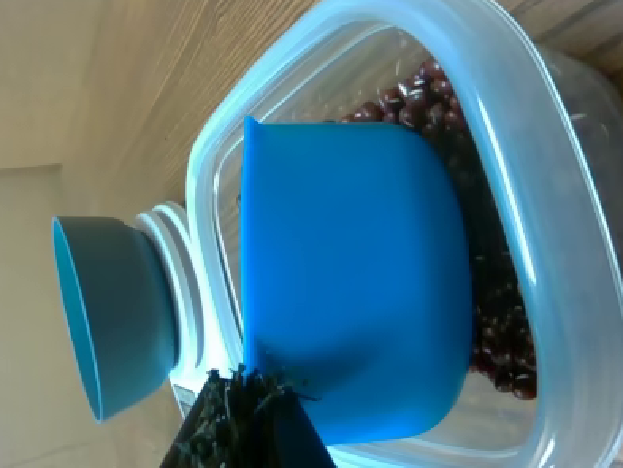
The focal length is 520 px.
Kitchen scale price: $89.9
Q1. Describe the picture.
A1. A bright blue scoop is held over a clear plastic container of dark red beans, with a teal cup or bowl on a white base nearby on a wooden surface.

Q2. Distance from camera to the bright blue scoop seen at 354,284: does it exceed 4 cm? True or false?
A2. true

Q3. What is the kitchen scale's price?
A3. $89.9

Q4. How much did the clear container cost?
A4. Can't tell from the photo.

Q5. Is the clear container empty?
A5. No, it holds dark red beans.

